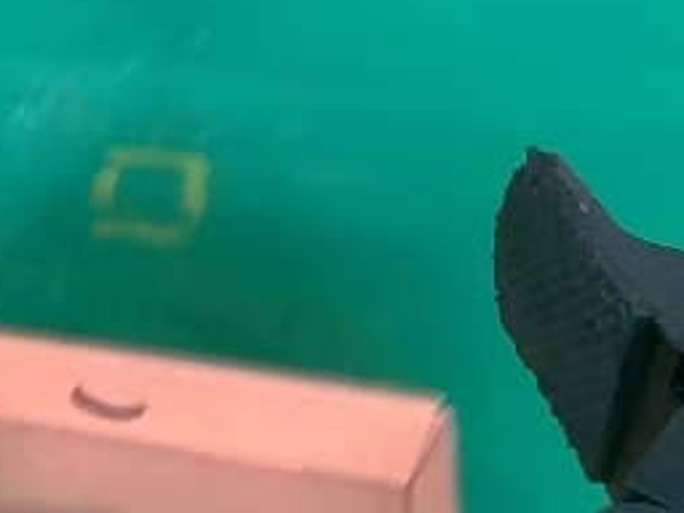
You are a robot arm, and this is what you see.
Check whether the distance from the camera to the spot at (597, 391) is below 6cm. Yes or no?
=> No
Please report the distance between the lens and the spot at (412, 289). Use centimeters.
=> 39.2cm, roughly.
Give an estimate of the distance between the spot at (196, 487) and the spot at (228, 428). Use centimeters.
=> It's about 2.1cm.
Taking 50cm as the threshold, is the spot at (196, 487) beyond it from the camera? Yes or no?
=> No
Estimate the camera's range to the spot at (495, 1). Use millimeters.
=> I'd say 476mm.
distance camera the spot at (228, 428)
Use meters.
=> Depth: 0.337m.
